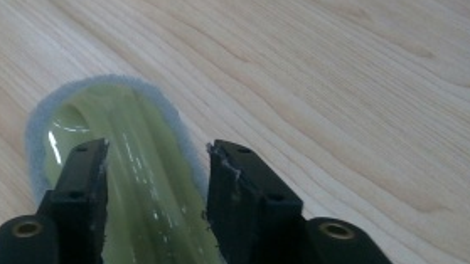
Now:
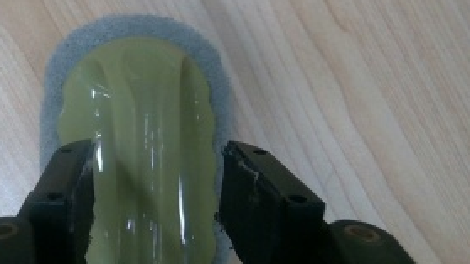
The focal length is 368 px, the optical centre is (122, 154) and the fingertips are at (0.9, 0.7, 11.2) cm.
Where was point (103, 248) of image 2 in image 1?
[115, 256]
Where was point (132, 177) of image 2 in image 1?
[126, 188]
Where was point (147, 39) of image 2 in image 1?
[104, 84]
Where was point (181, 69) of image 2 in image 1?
[135, 97]
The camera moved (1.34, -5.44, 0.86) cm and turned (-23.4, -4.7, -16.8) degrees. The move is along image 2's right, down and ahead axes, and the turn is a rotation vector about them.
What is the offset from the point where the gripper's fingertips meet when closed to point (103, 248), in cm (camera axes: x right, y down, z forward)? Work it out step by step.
Same point in image 1: (115, 256)
Lens distortion: small
Corrected for the turn = (115, 256) rotated by (23.4, 4.7, 16.8) degrees = (138, 103)
Disparity in y = 103 − 248 = -145 px
Pixels from centre = 103 − 154 = -51 px
Depth = (focal length × move down − pixels from centre × move ahead) / disparity = (368 × (-5.44) − (-51) × 0.86) / (-145) = (-2001.92 − (-43.86)) / (-145) = -1958.06 / (-145) = 13.5 cm
Right of the camera = (x − centre x) × depth / focal length = (103 − 122) × 13.5 / 368 = -0.7 cm
Down from the camera = (y − centre y) × depth / focal length = (248 − 154) × 13.5 / 368 = 3.4 cm
From the fingertips = (right, down, depth) − fingertips = (-0.7, 3.4, 13.5) − (0.9, 0.7, 11.2) = (-1.6, 2.7, 2.3) cm
Is that point where the fingertips would close? no
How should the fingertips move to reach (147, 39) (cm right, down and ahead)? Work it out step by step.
Same point in image 1: (104, 84)
Lens distortion: small
Corrected for the turn = (104, 84) rotated by (23.4, 4.7, 16.8) degrees = (184, -92)
Disparity in y = -92 − 39 = -131 px
Pixels from centre = -92 − 154 = -246 px
Depth = (focal length × move down − pixels from centre × move ahead) / disparity = (368 × (-5.44) − (-246) × 0.86) / (-131) = (-2001.92 − (-211.56)) / (-131) = -1790.36 / (-131) = 13.7 cm
Right of the camera = (x − centre x) × depth / focal length = (147 − 122) × 13.7 / 368 = 0.9 cm
Down from the camera = (y − centre y) × depth / focal length = (39 − 154) × 13.7 / 368 = -4.3 cm
From the fingertips = (right, down, depth) − fingertips = (0.9, -4.3, 13.7) − (0.9, 0.7, 11.2) = (0.0, -5.0, 2.5) cm
Is that point where the fingertips would close? no
